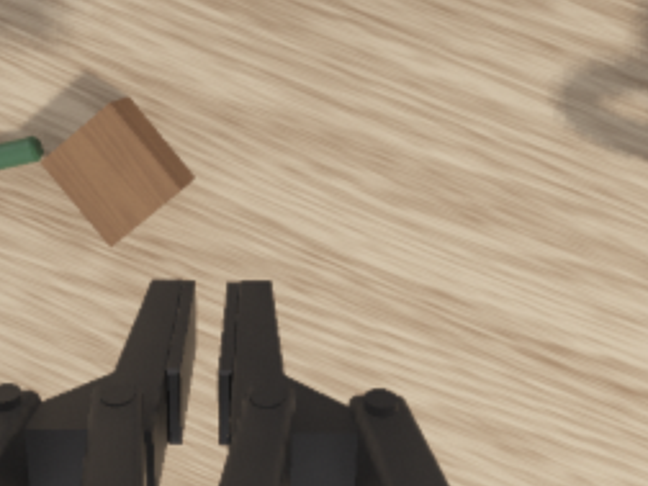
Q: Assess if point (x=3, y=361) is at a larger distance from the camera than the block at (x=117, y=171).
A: yes
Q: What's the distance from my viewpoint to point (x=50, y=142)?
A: 28.1 cm
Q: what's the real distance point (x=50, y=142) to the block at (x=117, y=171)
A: 3.4 cm
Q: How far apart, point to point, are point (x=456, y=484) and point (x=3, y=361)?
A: 14.8 cm
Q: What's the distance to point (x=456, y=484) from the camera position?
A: 29.9 cm
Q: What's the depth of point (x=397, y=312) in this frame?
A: 28.6 cm
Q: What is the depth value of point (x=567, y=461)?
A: 29.4 cm
